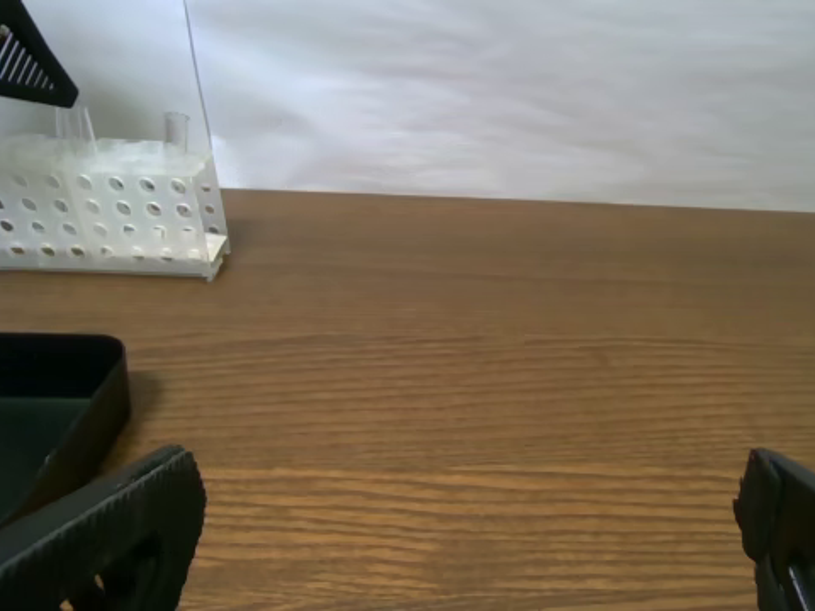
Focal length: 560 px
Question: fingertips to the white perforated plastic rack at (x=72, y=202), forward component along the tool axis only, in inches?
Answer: Approx. 11.6 inches

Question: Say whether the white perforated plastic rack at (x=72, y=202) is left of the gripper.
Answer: Yes

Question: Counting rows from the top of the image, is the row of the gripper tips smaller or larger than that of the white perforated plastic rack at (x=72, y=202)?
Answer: Larger

